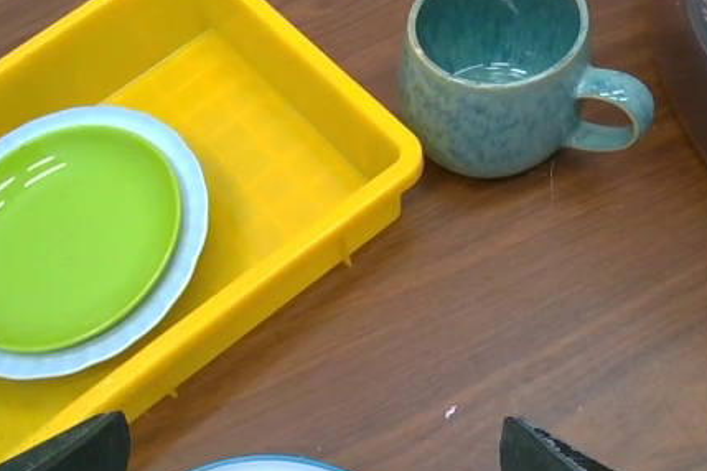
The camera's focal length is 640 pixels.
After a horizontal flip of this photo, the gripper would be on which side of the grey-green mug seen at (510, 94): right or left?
right
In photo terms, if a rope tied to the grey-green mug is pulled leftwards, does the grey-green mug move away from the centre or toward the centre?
toward the centre
